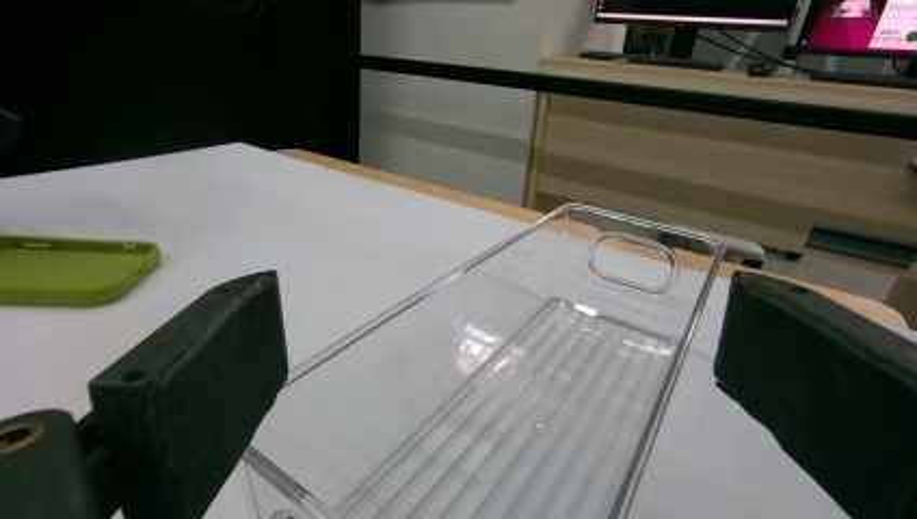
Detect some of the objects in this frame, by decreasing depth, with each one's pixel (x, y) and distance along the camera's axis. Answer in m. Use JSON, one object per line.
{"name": "black keyboard", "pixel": [595, 55], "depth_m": 1.516}
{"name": "black keyboard", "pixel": [820, 76], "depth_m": 1.232}
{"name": "green phone case", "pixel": [33, 269], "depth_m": 0.325}
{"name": "clear plastic tray", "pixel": [535, 377], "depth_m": 0.258}

